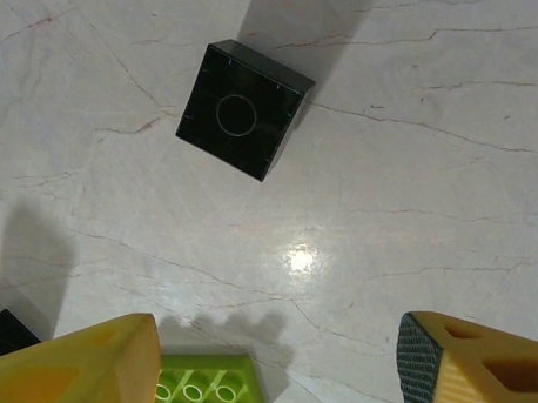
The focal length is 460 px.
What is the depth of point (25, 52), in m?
0.180
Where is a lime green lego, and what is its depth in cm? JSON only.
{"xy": [206, 391], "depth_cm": 20.1}
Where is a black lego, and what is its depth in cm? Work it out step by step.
Position in the image: (246, 111)
Edges: (216, 155), (265, 57)
Apparent span = sqrt((265 - 216)**2 + (155 - 57)**2) = 110 px
True span ~ 3.4 cm
Distance = focal length * true span / apparent span = 460 * 3.4 / 110 = 14.2 cm
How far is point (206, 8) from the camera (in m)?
0.155
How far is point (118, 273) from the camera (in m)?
0.206
